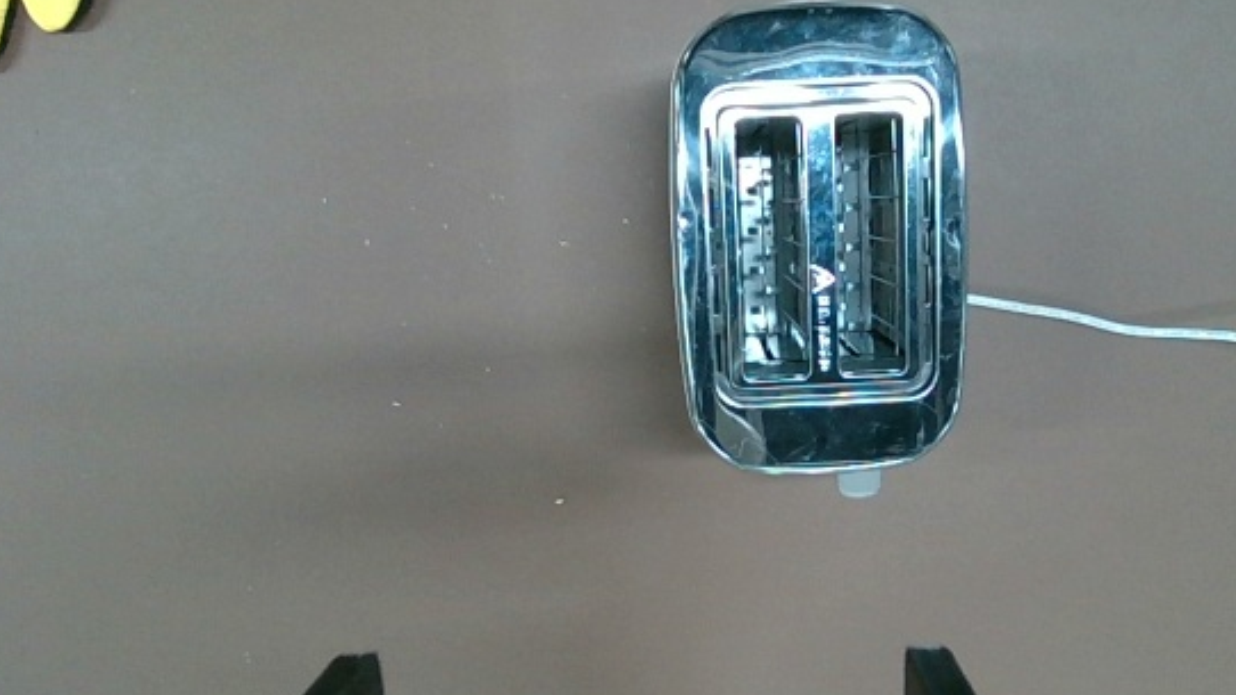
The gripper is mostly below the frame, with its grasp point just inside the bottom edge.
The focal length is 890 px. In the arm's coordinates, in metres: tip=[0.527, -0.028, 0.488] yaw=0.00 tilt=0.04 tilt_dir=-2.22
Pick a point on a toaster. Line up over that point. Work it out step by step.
Toaster: at (819, 267)
Where the gripper would land: (691, 370)
Error right in the image ≈ 0.069 m
Error up in the image ≈ 0.055 m
Image right, in the arm's axes = (cos(yaw), sin(yaw)) = (cos(0.00), sin(0.00)) = (1.000, 0.000)
Image up, in the arm's axes = (-sin(yaw), cos(yaw)) = (0.000, 1.000)
Move = error right · image right + error up · image up = 0.069 · (1.000, 0.000) + 0.055 · (0.000, 1.000) = (0.069, 0.055) m
New position = tip + move = (0.527, -0.028) + (0.069, 0.055) = (0.596, 0.027) m
Length of the move = √(0.069² + 0.055²) = 0.088 m
Lined up before the move (within 0.02 m)? 0.088 ≥ 0.02, so no
